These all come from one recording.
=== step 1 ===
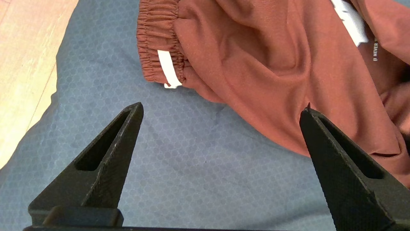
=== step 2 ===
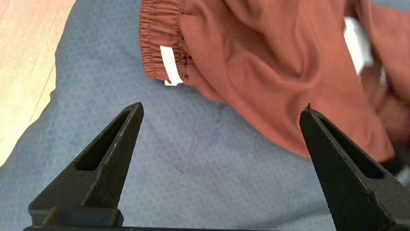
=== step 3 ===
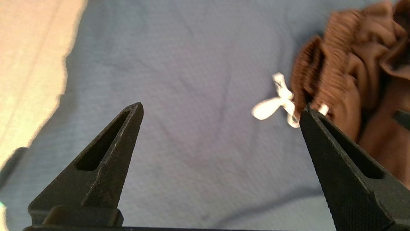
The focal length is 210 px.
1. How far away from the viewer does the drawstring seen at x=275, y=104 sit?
About 11 inches
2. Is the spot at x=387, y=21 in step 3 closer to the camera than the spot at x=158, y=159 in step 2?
No
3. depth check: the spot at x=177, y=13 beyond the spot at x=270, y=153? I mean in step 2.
No
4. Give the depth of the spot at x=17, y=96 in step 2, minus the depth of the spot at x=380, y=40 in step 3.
18 inches
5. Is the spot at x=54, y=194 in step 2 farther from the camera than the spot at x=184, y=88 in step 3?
No
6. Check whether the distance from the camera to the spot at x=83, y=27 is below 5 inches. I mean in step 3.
No
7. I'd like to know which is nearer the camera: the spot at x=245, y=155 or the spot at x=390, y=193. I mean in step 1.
The spot at x=390, y=193
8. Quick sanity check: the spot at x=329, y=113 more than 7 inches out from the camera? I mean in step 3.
Yes
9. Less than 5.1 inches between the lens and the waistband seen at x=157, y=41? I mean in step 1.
No
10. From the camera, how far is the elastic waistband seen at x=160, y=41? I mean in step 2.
About 7 inches
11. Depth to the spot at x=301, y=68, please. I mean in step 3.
About 11 inches
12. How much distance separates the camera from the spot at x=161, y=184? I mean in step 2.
About 8 inches
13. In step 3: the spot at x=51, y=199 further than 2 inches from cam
Yes
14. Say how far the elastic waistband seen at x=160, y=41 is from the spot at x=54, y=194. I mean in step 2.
About 6 inches
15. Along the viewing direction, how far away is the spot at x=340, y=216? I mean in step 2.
About 3 inches
